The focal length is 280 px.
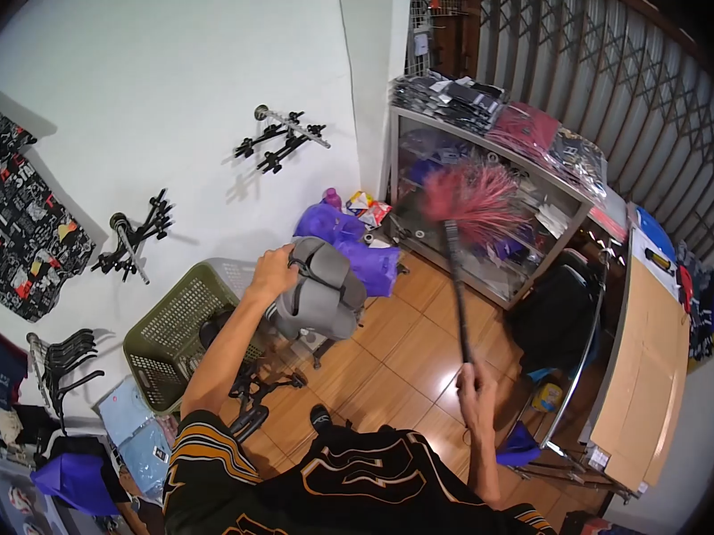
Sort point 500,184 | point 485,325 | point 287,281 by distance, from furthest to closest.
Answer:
point 485,325 > point 287,281 > point 500,184

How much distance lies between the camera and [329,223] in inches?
49.95

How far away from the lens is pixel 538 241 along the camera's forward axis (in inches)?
49.90

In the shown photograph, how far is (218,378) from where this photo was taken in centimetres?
37.4

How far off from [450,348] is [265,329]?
1.174 metres

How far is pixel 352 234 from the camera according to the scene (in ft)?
4.517

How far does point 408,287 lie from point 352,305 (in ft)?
3.782

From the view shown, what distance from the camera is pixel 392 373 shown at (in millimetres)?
1510

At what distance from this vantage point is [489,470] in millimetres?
338

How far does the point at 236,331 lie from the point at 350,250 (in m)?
0.835

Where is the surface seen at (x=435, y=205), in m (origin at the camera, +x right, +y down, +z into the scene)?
(0.135, -0.107, 0.453)

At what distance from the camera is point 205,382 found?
0.360m

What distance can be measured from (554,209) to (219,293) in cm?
154.7

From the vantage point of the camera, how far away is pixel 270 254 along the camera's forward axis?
520 mm

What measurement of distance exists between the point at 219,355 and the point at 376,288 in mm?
931

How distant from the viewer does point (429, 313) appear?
1723mm

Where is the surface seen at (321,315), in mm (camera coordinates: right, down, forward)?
(-78, 105, 590)

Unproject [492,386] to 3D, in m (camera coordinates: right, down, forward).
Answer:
(0.236, 0.202, 0.397)

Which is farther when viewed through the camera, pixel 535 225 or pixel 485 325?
pixel 485 325

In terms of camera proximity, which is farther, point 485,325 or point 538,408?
point 485,325

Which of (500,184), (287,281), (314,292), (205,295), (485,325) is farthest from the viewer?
(485,325)

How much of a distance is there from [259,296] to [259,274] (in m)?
0.050
